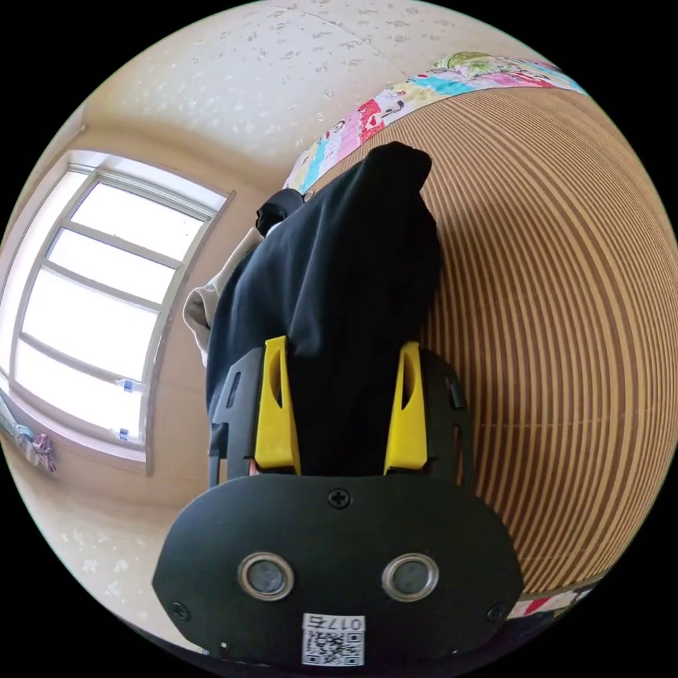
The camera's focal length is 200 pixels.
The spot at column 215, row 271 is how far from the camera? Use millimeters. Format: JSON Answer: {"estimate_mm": 994}
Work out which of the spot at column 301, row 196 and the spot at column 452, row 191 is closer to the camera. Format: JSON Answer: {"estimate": "spot at column 452, row 191"}
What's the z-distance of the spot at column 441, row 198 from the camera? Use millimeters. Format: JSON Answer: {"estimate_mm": 162}
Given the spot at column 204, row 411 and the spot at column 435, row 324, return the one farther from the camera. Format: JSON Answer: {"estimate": "spot at column 204, row 411"}
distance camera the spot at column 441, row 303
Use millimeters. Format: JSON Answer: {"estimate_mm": 144}
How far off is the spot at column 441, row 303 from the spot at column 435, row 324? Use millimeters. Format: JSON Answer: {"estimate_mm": 19}
